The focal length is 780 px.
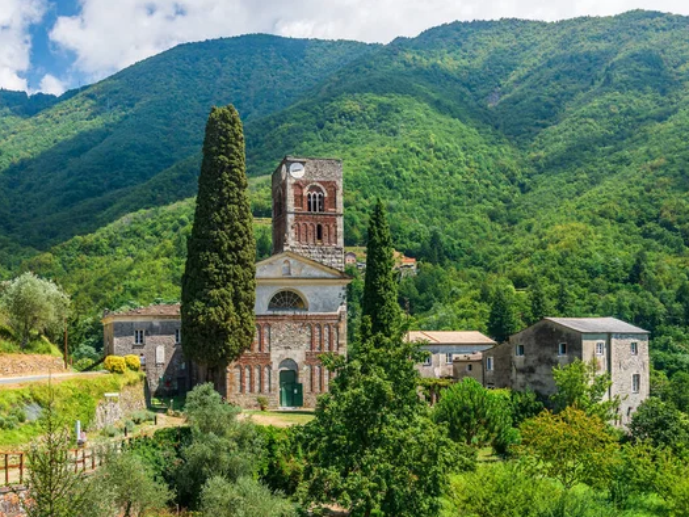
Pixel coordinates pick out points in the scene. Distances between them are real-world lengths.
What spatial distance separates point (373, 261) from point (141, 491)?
2225cm

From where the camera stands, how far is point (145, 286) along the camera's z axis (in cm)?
7799

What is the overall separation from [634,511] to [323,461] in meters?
15.8

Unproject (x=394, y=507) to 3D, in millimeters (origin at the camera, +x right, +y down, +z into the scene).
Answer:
(1612, 8051, 25163)

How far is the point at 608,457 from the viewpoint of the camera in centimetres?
3393

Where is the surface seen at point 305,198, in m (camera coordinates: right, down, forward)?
(-2.66, -4.03, 52.34)

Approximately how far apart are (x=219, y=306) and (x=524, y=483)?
17941 mm

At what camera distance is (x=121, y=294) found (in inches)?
3012

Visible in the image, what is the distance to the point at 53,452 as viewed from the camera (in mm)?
15080

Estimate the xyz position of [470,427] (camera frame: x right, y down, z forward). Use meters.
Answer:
(6.39, 8.56, 39.56)

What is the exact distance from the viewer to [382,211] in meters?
43.8

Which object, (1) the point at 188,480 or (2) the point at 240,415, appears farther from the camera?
(2) the point at 240,415

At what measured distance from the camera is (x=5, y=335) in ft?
114

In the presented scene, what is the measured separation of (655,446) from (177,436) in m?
26.3

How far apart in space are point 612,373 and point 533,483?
2259 centimetres

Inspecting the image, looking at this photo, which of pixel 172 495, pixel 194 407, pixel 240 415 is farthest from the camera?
pixel 240 415

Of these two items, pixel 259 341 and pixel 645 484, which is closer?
pixel 645 484

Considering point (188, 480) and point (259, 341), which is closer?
point (188, 480)

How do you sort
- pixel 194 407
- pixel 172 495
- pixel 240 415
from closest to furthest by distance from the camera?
pixel 172 495
pixel 194 407
pixel 240 415

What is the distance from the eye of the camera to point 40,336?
37.2 meters

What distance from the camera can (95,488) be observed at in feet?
62.7

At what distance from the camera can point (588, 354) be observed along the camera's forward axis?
152ft

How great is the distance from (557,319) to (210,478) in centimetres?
2796
